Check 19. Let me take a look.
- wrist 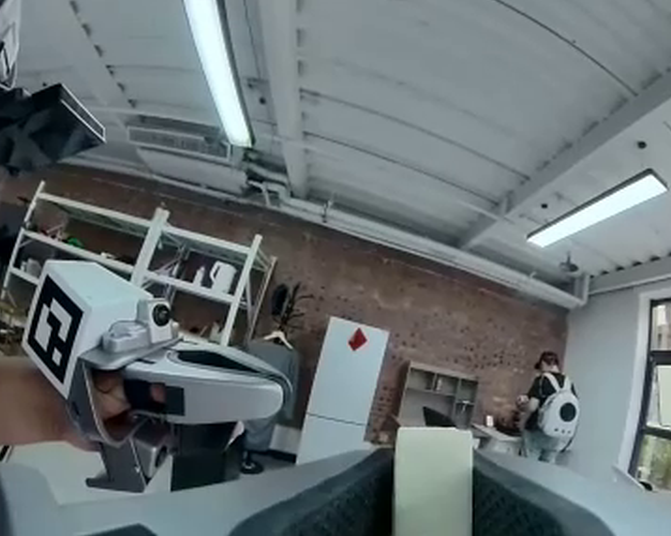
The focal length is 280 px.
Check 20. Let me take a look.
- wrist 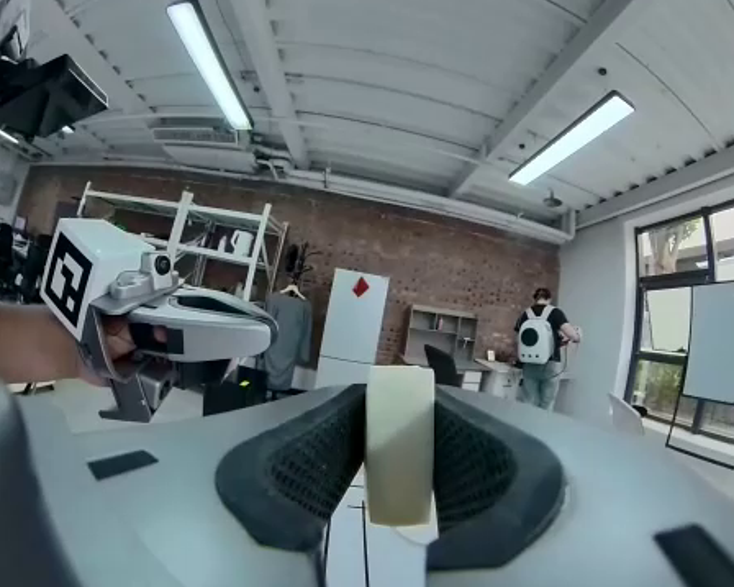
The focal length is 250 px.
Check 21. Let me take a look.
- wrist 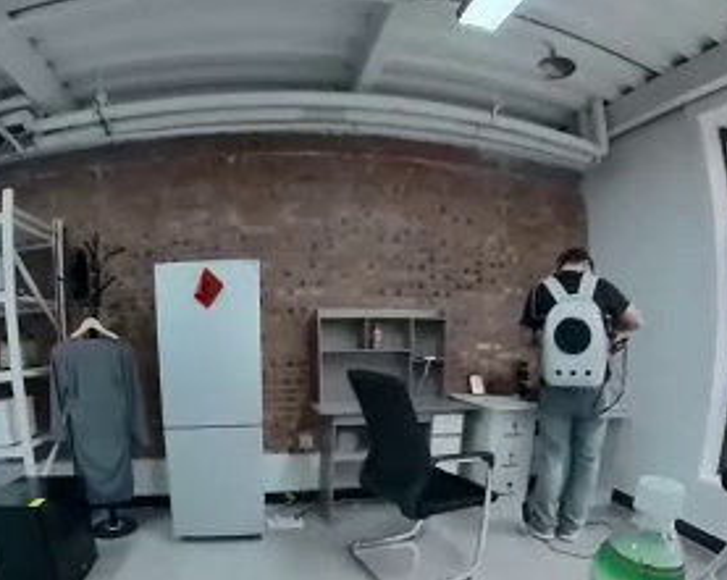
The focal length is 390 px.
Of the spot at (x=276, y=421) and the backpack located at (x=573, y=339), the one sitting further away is the spot at (x=276, y=421).
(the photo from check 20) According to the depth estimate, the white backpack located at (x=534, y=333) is 2.06 m from the camera.
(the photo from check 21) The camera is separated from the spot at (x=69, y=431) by 1.64 m.
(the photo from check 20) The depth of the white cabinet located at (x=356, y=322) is 2.37 m.
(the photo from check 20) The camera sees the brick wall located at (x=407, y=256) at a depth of 3.02 m.
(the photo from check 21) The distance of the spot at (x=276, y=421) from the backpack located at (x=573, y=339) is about 1.83 m.
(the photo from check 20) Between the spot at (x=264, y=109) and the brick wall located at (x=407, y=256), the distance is 2.29 m.
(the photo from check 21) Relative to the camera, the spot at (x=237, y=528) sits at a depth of 1.80 m.
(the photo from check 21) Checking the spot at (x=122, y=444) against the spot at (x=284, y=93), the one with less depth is the spot at (x=122, y=444).
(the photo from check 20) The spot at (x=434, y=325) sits 2.90 m from the camera.
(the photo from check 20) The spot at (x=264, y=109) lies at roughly 1.99 m from the camera.
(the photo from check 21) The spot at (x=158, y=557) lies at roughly 1.51 m from the camera.
